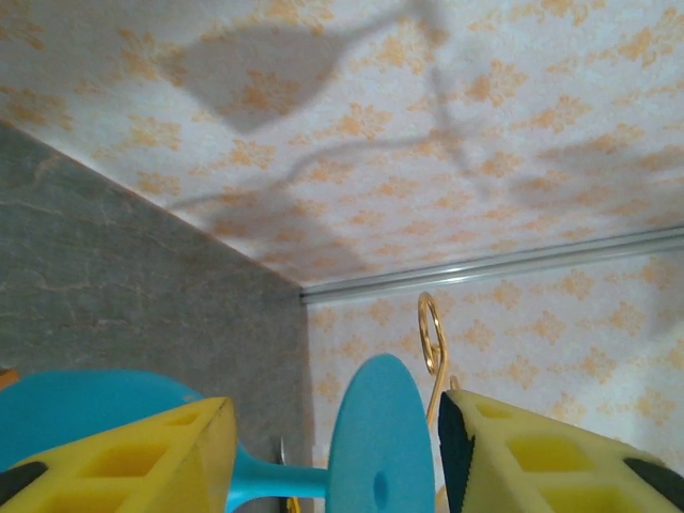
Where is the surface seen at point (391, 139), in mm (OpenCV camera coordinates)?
(57, -122, 436)

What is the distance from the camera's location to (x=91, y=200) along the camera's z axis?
1.429 ft

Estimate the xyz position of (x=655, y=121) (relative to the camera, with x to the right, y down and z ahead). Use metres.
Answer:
(0.331, -0.141, 0.432)

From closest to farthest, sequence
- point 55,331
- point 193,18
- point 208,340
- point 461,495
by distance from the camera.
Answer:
point 461,495 < point 193,18 < point 55,331 < point 208,340

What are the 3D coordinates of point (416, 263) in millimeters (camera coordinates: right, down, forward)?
(155, 12, 819)

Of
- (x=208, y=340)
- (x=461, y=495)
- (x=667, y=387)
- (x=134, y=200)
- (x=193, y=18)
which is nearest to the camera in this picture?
(x=461, y=495)

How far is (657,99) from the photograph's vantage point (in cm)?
39.9

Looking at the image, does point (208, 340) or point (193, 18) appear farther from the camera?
point (208, 340)

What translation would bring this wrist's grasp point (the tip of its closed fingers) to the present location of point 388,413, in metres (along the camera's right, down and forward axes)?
(0.014, 0.012, 0.033)

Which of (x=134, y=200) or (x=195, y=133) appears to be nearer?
(x=195, y=133)

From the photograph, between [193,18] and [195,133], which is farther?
[195,133]

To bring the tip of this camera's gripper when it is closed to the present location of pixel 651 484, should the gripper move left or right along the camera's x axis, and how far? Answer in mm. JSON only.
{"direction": "right", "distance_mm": 41}

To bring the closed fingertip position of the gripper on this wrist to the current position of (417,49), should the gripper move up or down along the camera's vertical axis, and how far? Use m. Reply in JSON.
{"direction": "up", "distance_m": 0.197}

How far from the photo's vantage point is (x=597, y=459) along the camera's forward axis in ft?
0.203

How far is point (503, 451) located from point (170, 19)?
0.328 metres

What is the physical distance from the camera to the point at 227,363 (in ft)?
1.992

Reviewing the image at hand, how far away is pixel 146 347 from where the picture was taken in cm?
47.1

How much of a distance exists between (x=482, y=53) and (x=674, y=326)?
626 mm

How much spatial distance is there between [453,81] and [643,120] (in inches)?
8.90

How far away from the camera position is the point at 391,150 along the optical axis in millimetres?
455

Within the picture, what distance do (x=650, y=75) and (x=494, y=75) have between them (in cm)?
14.3

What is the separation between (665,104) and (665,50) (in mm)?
84

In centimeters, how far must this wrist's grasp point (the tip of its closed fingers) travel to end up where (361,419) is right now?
1.9

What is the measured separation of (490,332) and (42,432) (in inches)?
29.64

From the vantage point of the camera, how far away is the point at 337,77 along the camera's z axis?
34.9 centimetres

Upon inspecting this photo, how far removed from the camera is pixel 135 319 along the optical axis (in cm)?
46.1

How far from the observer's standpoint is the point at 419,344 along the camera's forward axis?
2.710 feet
